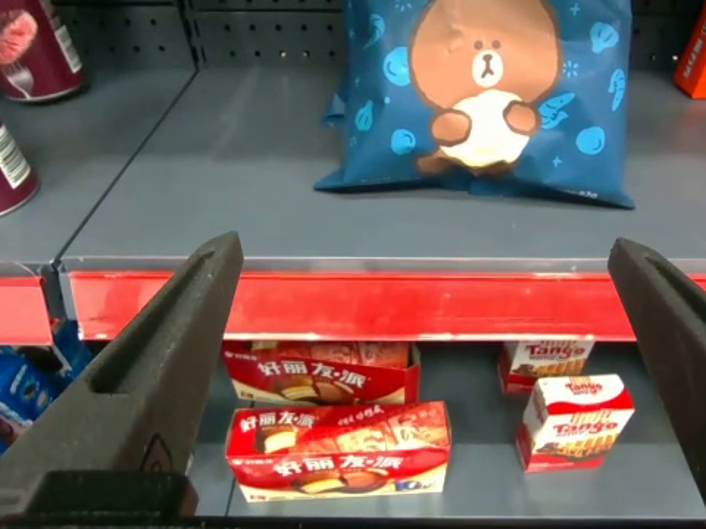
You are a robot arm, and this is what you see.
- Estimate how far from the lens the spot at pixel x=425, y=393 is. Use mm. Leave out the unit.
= 638
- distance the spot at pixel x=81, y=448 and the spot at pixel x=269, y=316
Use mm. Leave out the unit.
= 216
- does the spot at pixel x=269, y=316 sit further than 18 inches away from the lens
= no
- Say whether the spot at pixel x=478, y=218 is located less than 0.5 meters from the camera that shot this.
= yes
